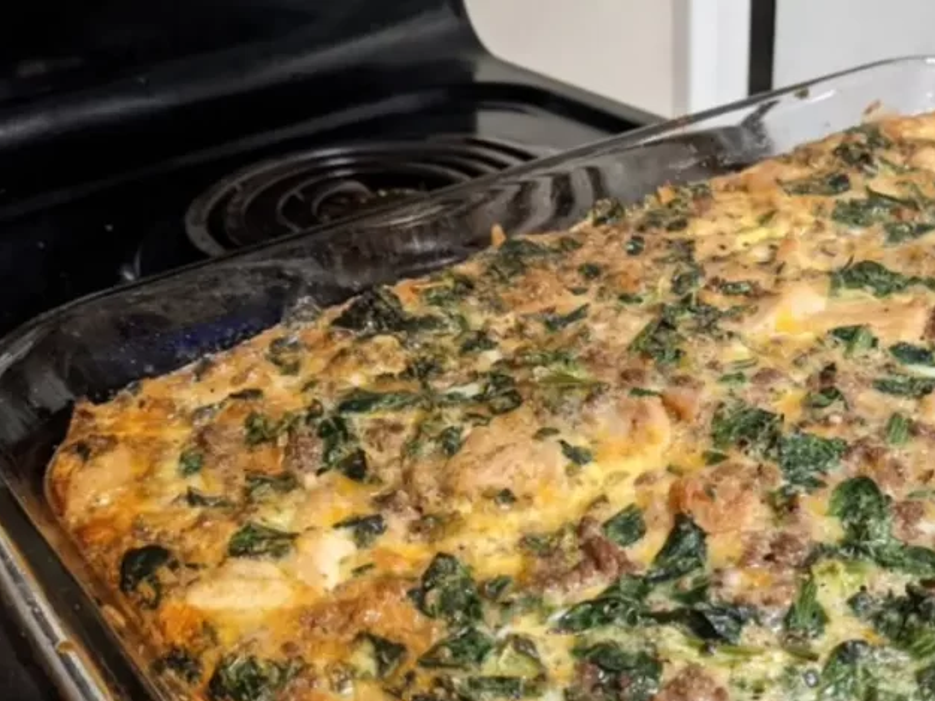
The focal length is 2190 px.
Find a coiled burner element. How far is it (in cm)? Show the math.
Pixel: (335, 187)
Edges: (185, 221), (530, 153)
Span in the image = √((530 - 185)² + (221 - 153)²) = 352 px
Actual span ≈ 15.8 cm
Distance = focal length · actual span / span in the image = 2190 · 15.8 / 352 = 98.3 cm
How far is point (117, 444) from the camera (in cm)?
73.2
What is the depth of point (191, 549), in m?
0.688
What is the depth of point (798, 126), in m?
0.967
